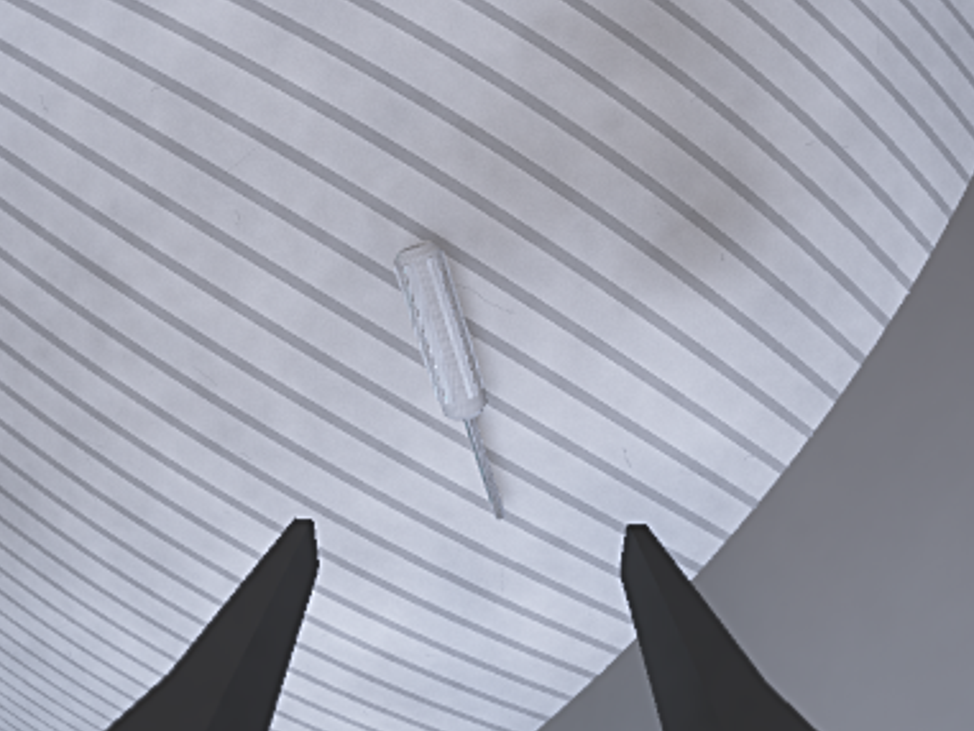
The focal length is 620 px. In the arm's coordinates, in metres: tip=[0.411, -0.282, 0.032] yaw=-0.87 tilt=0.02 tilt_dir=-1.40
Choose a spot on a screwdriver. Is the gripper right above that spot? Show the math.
Screwdriver: pixel (446, 346)
Spot straight below the gripper: (467, 375)
Gap right in the picture ≈ -0.009 m
Gap up in the picture ≈ 0.013 m
Picture right, in the arm's axes = (cos(yaw), sin(yaw)) = (cos(-0.87), sin(-0.87)) = (0.645, -0.764)
Picture up, in the arm's axes = (-sin(yaw), cos(yaw)) = (0.764, 0.645)
Move = gap right × picture right + gap up × picture up = -0.009 × (0.645, -0.764) + 0.013 × (0.764, 0.645) = (0.004, 0.015) m
Goal = tip + move = (0.411, -0.282) + (0.004, 0.015) = (0.415, -0.267) m
Length of the move = √(0.004² + 0.015²) = 0.016 m
Lined up (within 0.02 m)? 0.016 < 0.02, so yes
